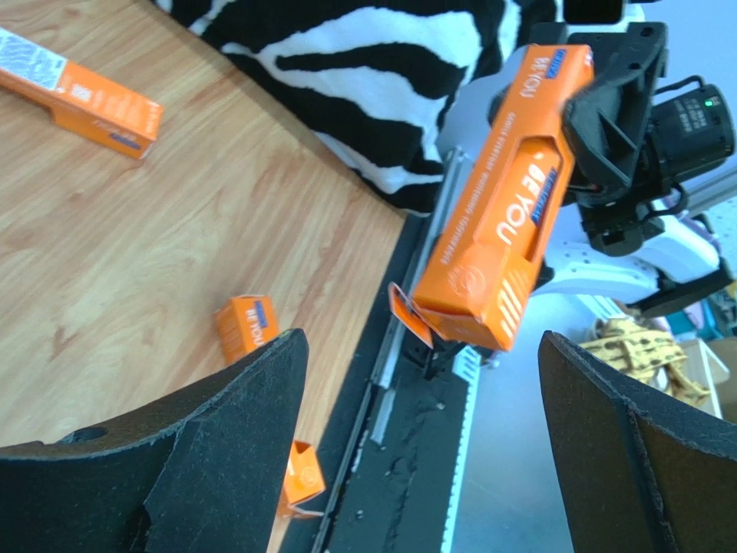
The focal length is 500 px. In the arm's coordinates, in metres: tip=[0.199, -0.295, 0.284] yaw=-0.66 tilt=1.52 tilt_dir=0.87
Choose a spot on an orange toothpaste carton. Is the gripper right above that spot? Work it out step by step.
Orange toothpaste carton: pixel (464, 306)
Where the gripper would land: (135, 497)
Error right in the picture ≈ 0.031 m
Error up in the picture ≈ 0.033 m
Picture right, in the arm's axes = (cos(yaw), sin(yaw)) = (cos(-0.66), sin(-0.66)) = (0.790, -0.613)
Picture up, in the arm's axes = (-sin(yaw), cos(yaw)) = (0.613, 0.790)
Move = error right × picture right + error up × picture up = 0.031 × (0.790, -0.613) + 0.033 × (0.613, 0.790) = (0.045, 0.007) m
Goal = tip + move = (0.199, -0.295) + (0.045, 0.007) = (0.244, -0.288) m
Length of the move = √(0.045² + 0.007²) = 0.046 m
Lined up (within 0.02 m)? 0.046 ≥ 0.02, so no
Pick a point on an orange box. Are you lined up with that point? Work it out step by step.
Orange box: pixel (101, 110)
Where the gripper would land: (135, 497)
Error right in the picture ≈ -0.120 m
Error up in the picture ≈ 0.246 m
Picture right, in the arm's axes = (cos(yaw), sin(yaw)) = (cos(-0.66), sin(-0.66)) = (0.790, -0.613)
Picture up, in the arm's axes = (-sin(yaw), cos(yaw)) = (0.613, 0.790)
Move = error right × picture right + error up × picture up = -0.120 × (0.790, -0.613) + 0.246 × (0.613, 0.790) = (0.056, 0.268) m
Goal = tip + move = (0.199, -0.295) + (0.056, 0.268) = (0.255, -0.027) m
Length of the move = √(0.056² + 0.268²) = 0.274 m
Lined up (within 0.02 m)? 0.274 ≥ 0.02, so no
